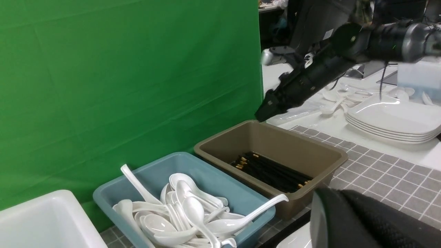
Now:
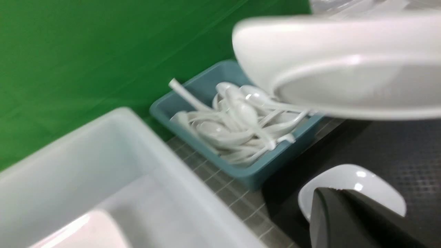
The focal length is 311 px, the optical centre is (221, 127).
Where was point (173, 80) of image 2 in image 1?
[124, 165]
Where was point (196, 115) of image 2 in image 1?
[141, 205]
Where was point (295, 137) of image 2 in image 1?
[237, 242]
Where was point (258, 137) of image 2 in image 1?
[202, 237]
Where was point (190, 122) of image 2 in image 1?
[133, 213]
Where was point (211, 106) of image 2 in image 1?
[158, 197]
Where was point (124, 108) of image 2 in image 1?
[65, 191]
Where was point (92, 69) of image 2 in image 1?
[42, 146]
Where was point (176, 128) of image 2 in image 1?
[117, 218]
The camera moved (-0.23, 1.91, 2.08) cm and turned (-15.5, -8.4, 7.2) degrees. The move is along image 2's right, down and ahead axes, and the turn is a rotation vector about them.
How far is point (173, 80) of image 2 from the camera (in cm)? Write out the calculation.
In image 1: (124, 165)
Lens distortion: small
Corrected for the turn = (124, 165) rotated by (15.5, 8.4, -7.2) degrees = (172, 89)
Parallax in y = 89 - 80 = 9 px, too small to triangulate
Depth by eye ≈ 65.1 cm
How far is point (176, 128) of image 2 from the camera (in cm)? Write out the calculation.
In image 1: (117, 218)
Lens distortion: small
Corrected for the turn = (117, 218) rotated by (15.5, 8.4, -7.2) degrees = (175, 138)
Parallax in y = 138 - 128 = 10 px
Pixels from centre = 138 - 127 = 11 px
Depth = (focal length · move down - pixels from centre · move ahead) / parallax = (311 · 1.91 - 11 · 2.08) / 10 = (594.01 - 22.88) / 10 = 571.13 / 10 = 57.1 cm
